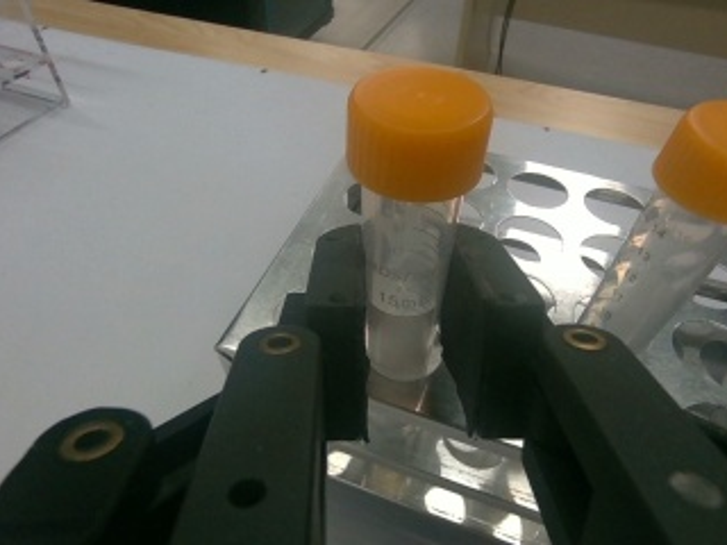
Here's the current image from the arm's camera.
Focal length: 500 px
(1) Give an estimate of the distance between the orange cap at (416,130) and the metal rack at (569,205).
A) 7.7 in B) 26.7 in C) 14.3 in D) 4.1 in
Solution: D)
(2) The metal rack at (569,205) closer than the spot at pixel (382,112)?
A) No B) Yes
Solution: A)
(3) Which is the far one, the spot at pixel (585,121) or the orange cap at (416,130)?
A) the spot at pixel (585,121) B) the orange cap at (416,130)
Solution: A)
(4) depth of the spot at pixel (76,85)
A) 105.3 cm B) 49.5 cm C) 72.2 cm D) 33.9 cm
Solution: D)
